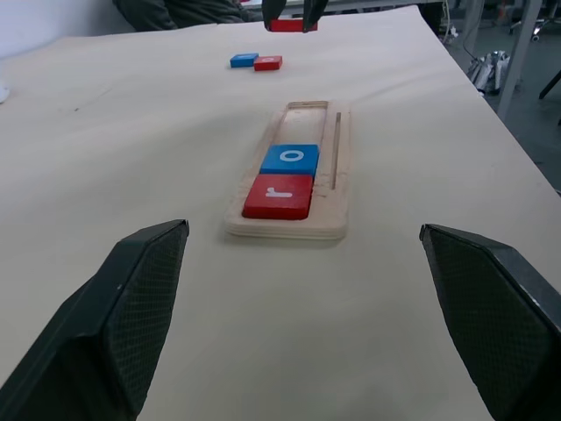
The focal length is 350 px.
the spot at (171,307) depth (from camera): 8.8 cm
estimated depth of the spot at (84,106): 39.2 cm
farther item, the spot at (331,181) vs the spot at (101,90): The spot at (101,90)
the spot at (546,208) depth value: 17.9 cm
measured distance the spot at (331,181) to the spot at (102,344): 16.5 cm
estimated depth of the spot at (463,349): 7.9 cm
